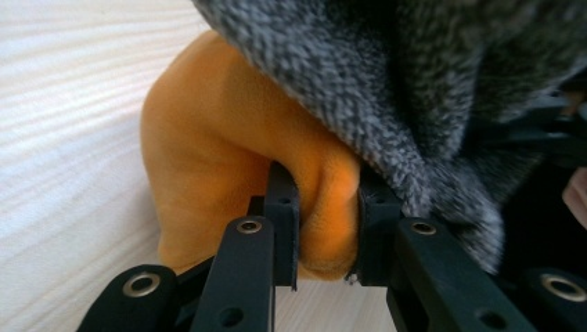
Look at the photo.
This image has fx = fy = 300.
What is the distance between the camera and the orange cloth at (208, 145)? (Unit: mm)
92
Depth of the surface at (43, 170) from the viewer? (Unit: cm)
14.0
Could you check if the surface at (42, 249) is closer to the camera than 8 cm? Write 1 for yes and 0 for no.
0
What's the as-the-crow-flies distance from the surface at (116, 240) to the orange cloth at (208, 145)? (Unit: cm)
8.5
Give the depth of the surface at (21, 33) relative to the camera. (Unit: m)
0.175
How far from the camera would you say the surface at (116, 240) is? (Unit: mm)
141
